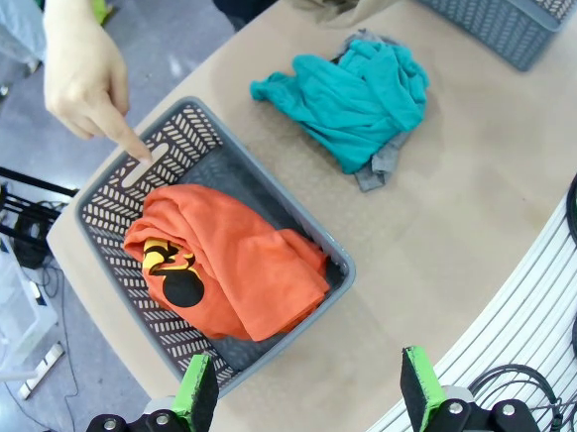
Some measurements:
| 3D dist the teal-green garment at column 359, row 97 to the point at column 77, row 145 | 175.4 cm |
| the orange-red garment at column 226, row 263 depth | 39.4 cm |
| camera range to the teal-green garment at column 359, row 97 | 45.7 cm |
| the point at column 533, row 178 range from camera | 45.2 cm |
